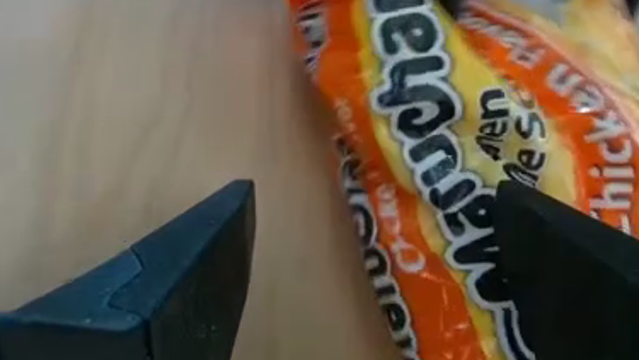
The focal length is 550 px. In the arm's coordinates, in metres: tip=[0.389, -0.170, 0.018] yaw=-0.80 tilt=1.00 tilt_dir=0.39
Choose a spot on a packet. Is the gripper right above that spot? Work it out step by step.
Packet: at (488, 168)
Going straight down, the gripper lands at: (319, 231)
Gap right in the picture ≈ 0.023 m
Gap up in the picture ≈ 0.008 m
Picture right, in the arm's axes = (cos(yaw), sin(yaw)) = (cos(-0.80), sin(-0.80)) = (0.697, -0.717)
Picture up, in the arm's axes = (-sin(yaw), cos(yaw)) = (0.717, 0.697)
Move = gap right × picture right + gap up × picture up = 0.023 × (0.697, -0.717) + 0.008 × (0.717, 0.697) = (0.022, -0.011) m
Target = tip + move = (0.389, -0.170) + (0.022, -0.011) = (0.411, -0.181) m
Length of the move = √(0.022² + (-0.011)²) = 0.025 m
Lined up (within 0.02 m)? 0.025 ≥ 0.02, so no
